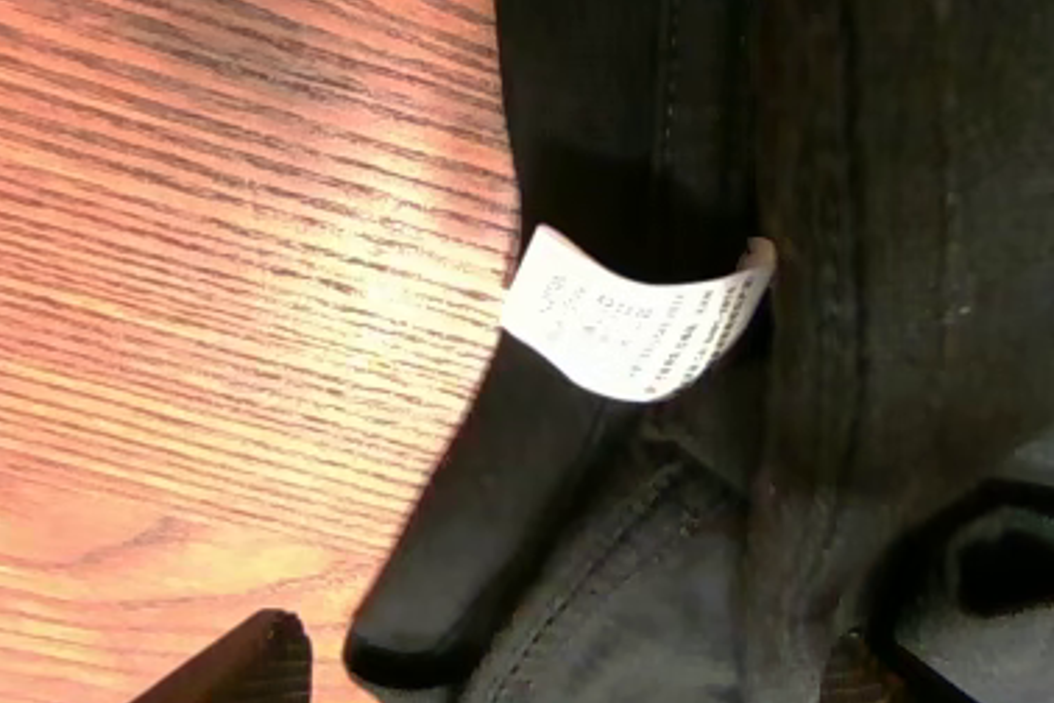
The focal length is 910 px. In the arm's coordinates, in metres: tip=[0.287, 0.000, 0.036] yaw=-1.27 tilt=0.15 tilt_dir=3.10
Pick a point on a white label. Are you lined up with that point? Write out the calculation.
White label: at (634, 336)
Where the gripper would land: (583, 402)
Offset right in the image ≈ 0.007 m
Offset up in the image ≈ 0.018 m
Image right, in the arm's axes = (cos(yaw), sin(yaw)) = (cos(-1.27), sin(-1.27)) = (0.296, -0.955)
Image up, in the arm's axes = (-sin(yaw), cos(yaw)) = (0.955, 0.296)
Move = offset right × image right + offset up × image up = 0.007 × (0.296, -0.955) + 0.018 × (0.955, 0.296) = (0.019, -0.001) m
New position = tip + move = (0.287, 0.000) + (0.019, -0.001) = (0.306, -0.001) m
Length of the move = √(0.019² + (-0.001)²) = 0.019 m
Lined up (within 0.02 m)? 0.019 < 0.02, so yes
